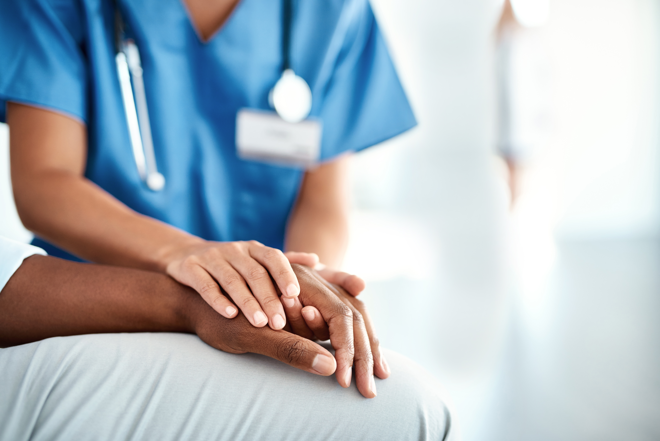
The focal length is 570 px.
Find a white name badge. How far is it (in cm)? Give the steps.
Position in the image: (277, 139)
Edge pixels: (236, 129), (320, 148)
Apparent span = sqrt((320 - 236)^2 + (148 - 129)^2) = 86 px
True span ≈ 8.0 cm
Distance = focal length * true span / apparent span = 570 * 8.0 / 86 = 53.0 cm
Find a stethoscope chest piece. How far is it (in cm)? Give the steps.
Position in the image: (292, 97)
Edge pixels: (286, 69), (295, 121)
Apparent span = sqrt((295 - 286)^2 + (121 - 69)^2) = 53 px
True span ≈ 4.8 cm
Distance = focal length * true span / apparent span = 570 * 4.8 / 53 = 51.6 cm
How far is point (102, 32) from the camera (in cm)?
46.3
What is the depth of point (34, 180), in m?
0.425
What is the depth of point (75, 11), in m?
0.453
